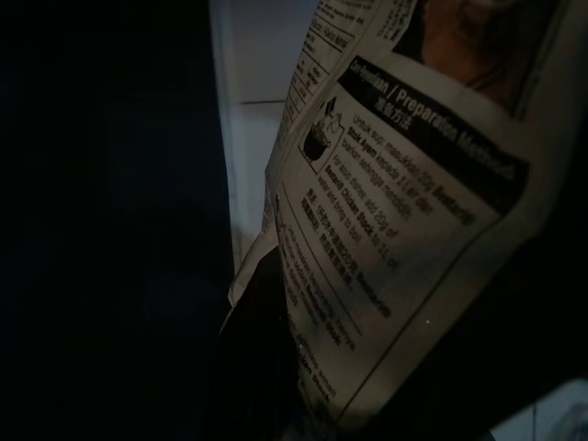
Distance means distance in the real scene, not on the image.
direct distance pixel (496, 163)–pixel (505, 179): 4 mm
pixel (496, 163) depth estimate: 65 mm
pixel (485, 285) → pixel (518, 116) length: 29 mm
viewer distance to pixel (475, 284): 66 mm
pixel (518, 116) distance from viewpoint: 63 mm
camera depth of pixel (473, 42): 72 mm
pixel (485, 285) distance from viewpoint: 65 mm
